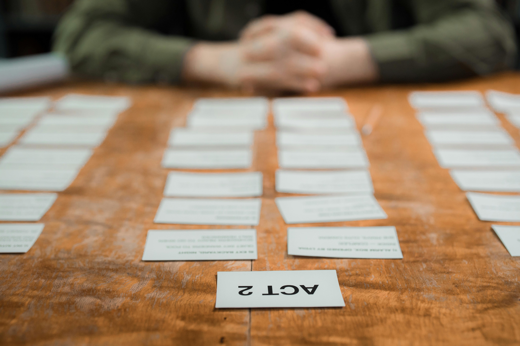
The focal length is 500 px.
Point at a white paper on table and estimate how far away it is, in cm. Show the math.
Pixel: (278, 289)
Edges: (217, 289), (339, 289)
Apparent span = 339 - 217 = 122 px
Actual span ≈ 12.5 cm
Depth = focal length × actual span / apparent span = 500 × 12.5 / 122 = 51.2 cm
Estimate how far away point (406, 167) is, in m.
0.706
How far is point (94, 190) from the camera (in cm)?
66.0
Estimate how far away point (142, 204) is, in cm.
63.1
